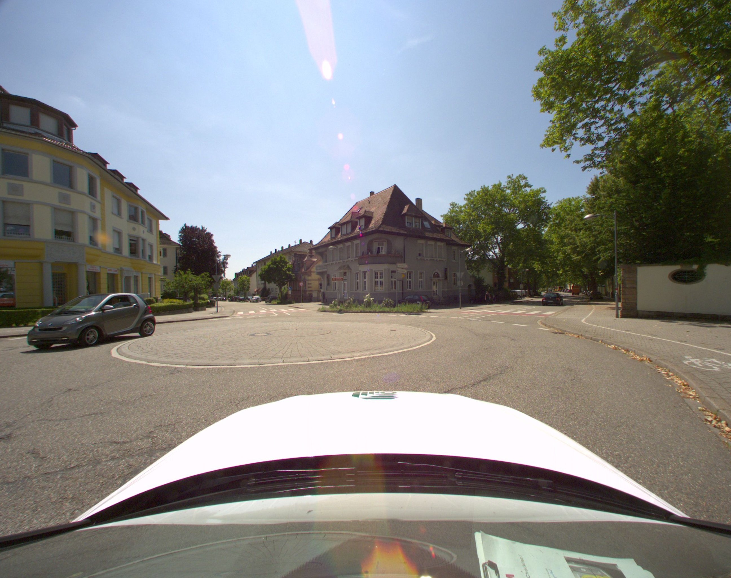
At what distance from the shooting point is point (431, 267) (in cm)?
3475

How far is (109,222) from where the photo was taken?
23.4 metres

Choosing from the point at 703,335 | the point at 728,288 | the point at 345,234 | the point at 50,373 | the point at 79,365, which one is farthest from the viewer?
the point at 345,234

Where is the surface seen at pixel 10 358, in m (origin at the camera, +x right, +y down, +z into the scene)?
(-8.81, 1.72, 6.68)

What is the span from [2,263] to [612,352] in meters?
29.7

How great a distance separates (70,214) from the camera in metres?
18.4

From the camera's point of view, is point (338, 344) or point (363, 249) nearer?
point (338, 344)

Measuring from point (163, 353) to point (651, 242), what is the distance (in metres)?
22.7

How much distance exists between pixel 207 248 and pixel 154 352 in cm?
4621

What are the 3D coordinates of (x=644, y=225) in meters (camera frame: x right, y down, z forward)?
(15.26, -3.38, 15.24)

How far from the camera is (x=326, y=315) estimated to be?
19.3m

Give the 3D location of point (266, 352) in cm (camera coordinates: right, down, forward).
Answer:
(-247, 151, 646)

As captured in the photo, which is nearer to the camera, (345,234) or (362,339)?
(362,339)

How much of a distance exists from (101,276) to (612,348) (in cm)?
3165

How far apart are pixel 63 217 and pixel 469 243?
154 ft

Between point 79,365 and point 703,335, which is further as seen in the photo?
point 703,335

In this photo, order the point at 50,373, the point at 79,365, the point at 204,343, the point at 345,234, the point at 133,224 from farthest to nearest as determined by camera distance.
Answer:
the point at 345,234 → the point at 133,224 → the point at 204,343 → the point at 79,365 → the point at 50,373

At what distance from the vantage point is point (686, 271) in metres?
14.0

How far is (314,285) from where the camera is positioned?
160 feet

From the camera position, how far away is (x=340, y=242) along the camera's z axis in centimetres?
3586

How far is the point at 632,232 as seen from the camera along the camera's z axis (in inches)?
576

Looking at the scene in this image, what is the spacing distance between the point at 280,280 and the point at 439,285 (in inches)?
1191

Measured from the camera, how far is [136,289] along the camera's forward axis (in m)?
29.1
